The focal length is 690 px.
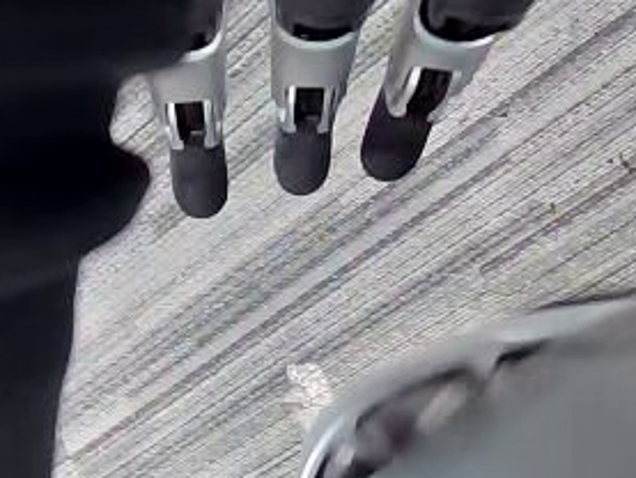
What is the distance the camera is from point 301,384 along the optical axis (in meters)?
0.601

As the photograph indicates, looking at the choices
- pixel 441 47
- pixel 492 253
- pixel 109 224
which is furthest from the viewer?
pixel 492 253

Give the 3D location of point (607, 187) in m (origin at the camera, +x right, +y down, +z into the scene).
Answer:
(0.217, -0.037, 0.572)

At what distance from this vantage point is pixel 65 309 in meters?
0.063

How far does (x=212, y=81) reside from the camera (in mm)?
152

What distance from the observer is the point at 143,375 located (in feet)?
2.112

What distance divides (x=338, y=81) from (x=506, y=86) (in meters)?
0.470

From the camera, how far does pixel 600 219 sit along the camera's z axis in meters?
0.566

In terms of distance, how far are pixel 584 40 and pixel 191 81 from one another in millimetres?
522

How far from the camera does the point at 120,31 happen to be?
0.053m

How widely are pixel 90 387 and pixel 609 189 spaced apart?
0.486 metres

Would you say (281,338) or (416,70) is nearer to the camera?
(416,70)

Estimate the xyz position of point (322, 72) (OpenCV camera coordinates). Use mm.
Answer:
(1, -37, 163)

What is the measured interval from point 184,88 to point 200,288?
20.10 inches

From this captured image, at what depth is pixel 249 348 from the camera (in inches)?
24.42

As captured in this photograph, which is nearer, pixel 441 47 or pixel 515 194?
pixel 441 47

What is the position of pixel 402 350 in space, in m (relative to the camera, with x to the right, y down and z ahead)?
(0.071, 0.093, 0.586)

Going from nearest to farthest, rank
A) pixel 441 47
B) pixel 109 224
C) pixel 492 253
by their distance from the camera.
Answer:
1. pixel 109 224
2. pixel 441 47
3. pixel 492 253

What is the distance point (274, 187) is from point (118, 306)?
19.3 centimetres

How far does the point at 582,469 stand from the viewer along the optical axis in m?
0.160

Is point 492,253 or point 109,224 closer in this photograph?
point 109,224

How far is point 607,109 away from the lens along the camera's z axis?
0.584 meters

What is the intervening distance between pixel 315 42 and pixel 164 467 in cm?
55.0
